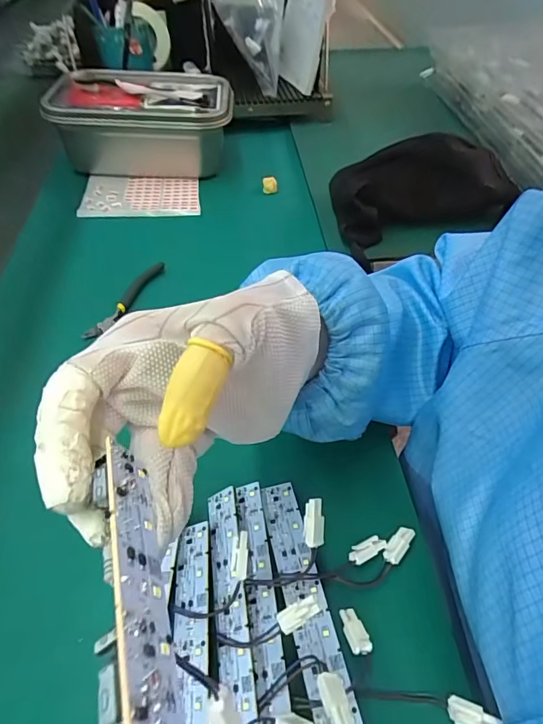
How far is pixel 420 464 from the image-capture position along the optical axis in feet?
1.111

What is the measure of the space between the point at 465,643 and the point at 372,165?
0.471 metres

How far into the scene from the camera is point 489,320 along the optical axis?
0.259 metres

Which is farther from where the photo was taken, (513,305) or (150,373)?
(513,305)

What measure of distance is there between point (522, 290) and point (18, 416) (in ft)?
1.853

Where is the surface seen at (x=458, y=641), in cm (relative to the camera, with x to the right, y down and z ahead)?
(12.6, 18.8, 29.9)

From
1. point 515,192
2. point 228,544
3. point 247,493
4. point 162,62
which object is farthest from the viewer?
point 162,62

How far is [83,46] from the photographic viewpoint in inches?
27.89

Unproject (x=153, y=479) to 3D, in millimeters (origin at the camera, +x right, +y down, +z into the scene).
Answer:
(-47, 47, 178)

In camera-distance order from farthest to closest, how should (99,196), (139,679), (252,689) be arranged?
(99,196)
(252,689)
(139,679)

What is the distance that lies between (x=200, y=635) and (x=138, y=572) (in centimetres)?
15.0

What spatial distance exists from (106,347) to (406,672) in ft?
0.918

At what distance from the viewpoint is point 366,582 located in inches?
11.08

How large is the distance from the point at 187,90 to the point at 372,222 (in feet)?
1.060

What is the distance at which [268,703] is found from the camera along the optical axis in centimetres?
23.4

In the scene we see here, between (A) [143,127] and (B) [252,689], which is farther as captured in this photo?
(A) [143,127]

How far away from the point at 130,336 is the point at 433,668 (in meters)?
0.286

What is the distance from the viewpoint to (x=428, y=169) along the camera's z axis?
506 millimetres

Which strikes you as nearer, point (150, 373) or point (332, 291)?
point (150, 373)

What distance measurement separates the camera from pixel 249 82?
3.040 ft

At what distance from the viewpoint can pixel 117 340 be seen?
18.1 centimetres

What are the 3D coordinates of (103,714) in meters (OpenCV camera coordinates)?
(-0.038, 0.081, 0.102)

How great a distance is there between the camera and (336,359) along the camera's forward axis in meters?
0.244
